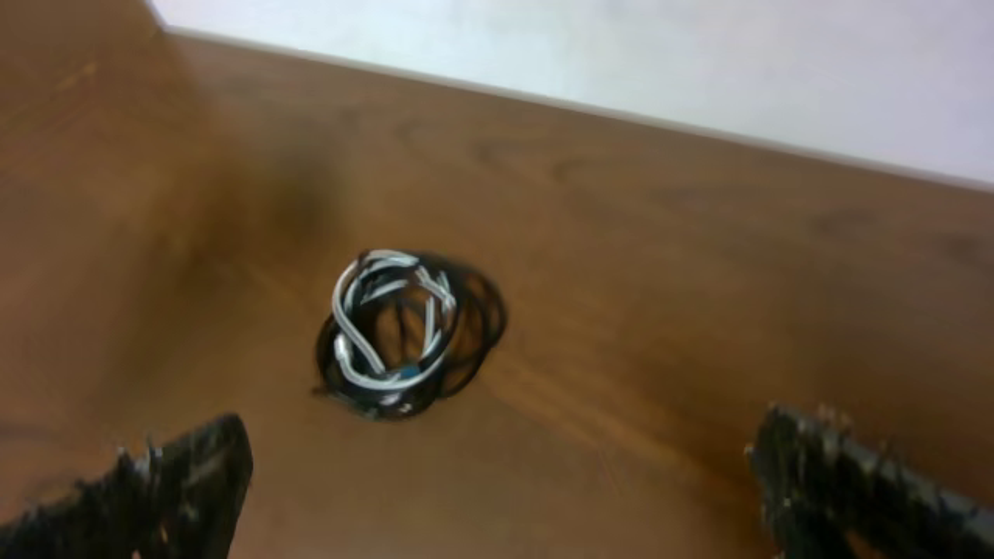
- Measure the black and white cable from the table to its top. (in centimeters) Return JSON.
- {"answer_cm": 4}
